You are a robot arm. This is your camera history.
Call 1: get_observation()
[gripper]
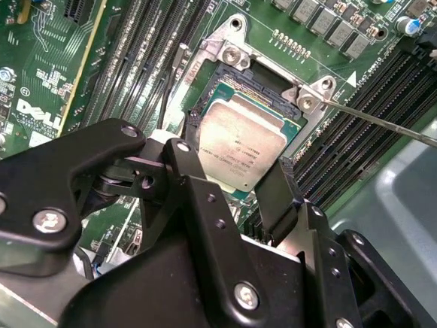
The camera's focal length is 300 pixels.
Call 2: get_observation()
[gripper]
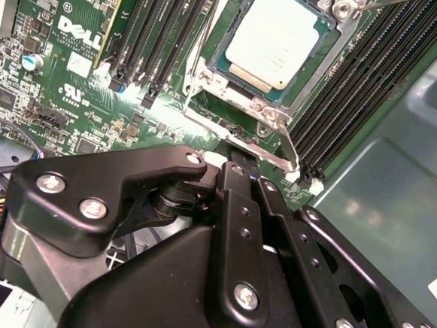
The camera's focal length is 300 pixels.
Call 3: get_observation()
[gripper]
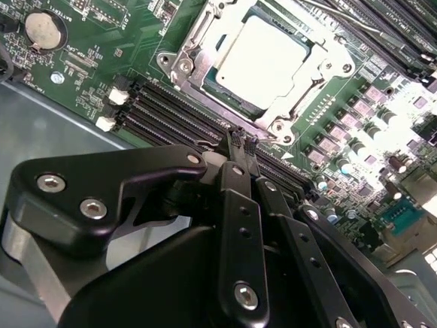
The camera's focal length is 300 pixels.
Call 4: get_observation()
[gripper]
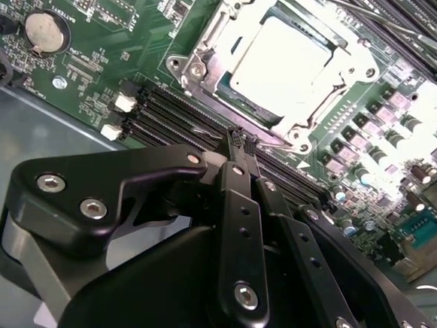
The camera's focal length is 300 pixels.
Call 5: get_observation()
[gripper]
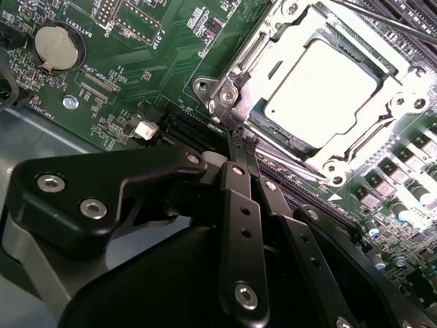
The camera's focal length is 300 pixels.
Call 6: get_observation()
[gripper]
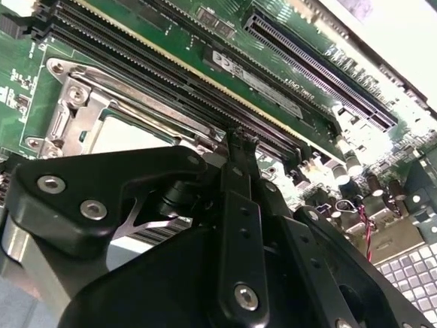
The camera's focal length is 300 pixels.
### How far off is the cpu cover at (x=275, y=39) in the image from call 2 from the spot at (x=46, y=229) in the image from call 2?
The distance from the spot at (x=46, y=229) in the image from call 2 to the cpu cover at (x=275, y=39) in the image from call 2 is 0.149 meters.

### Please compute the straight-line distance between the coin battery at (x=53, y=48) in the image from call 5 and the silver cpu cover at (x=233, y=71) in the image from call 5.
Between the coin battery at (x=53, y=48) in the image from call 5 and the silver cpu cover at (x=233, y=71) in the image from call 5, the distance is 0.084 meters.

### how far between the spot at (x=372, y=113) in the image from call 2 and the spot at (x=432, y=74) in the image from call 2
The real-world distance between the spot at (x=372, y=113) in the image from call 2 and the spot at (x=432, y=74) in the image from call 2 is approximately 0.039 meters.

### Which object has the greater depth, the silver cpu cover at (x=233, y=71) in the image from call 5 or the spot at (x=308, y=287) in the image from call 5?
Of the pair the silver cpu cover at (x=233, y=71) in the image from call 5 and the spot at (x=308, y=287) in the image from call 5, the one farther out is the silver cpu cover at (x=233, y=71) in the image from call 5.

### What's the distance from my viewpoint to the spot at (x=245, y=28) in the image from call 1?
The spot at (x=245, y=28) in the image from call 1 has a depth from the camera of 0.142 meters.

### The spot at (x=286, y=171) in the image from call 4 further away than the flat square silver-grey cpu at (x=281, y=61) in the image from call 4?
Yep.

